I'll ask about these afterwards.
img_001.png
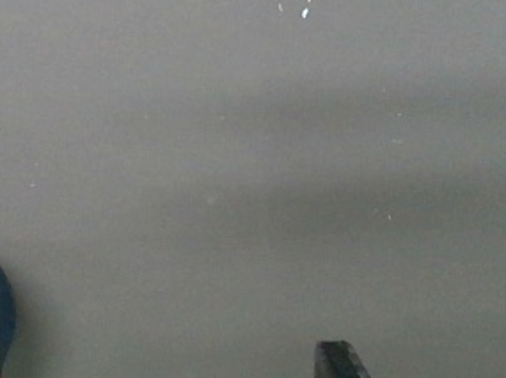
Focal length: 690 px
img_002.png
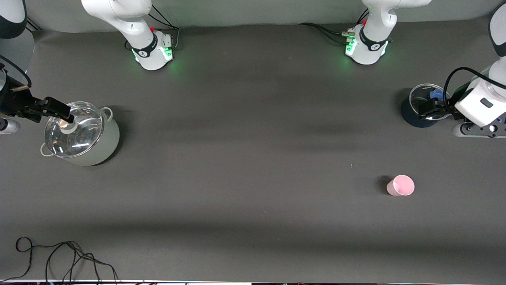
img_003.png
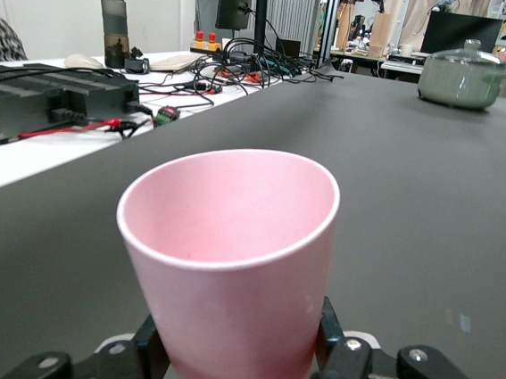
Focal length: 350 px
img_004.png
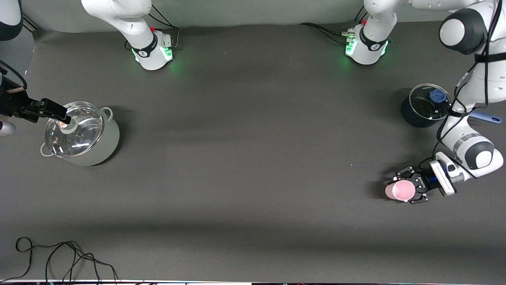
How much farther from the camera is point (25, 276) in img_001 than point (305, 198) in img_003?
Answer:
45.3 cm
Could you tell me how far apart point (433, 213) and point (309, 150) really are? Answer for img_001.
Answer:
11.9 cm
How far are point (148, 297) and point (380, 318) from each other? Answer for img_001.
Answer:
20.2 cm
